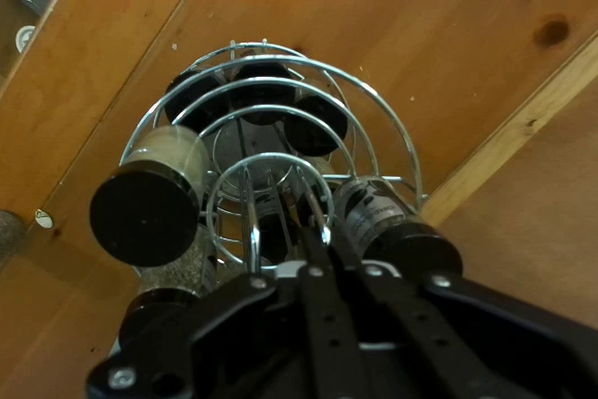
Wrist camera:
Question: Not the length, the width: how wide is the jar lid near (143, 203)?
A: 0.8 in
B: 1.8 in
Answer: B

